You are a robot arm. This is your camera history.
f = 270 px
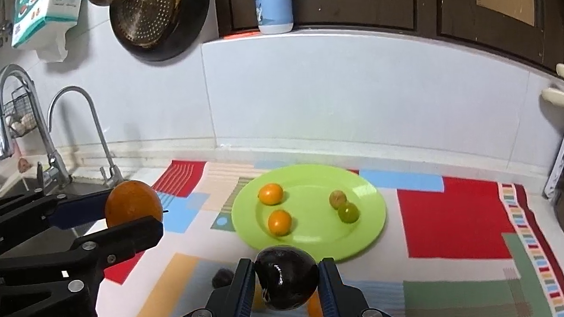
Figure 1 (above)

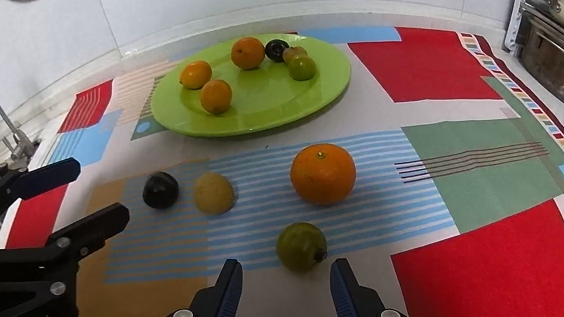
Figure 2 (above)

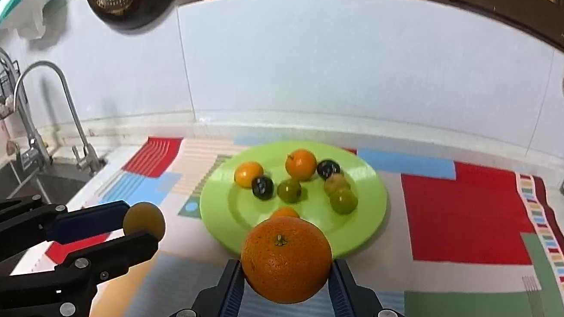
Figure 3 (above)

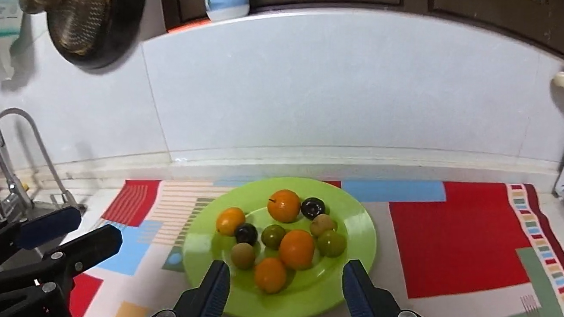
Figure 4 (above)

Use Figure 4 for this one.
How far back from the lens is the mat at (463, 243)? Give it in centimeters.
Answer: 27.2cm
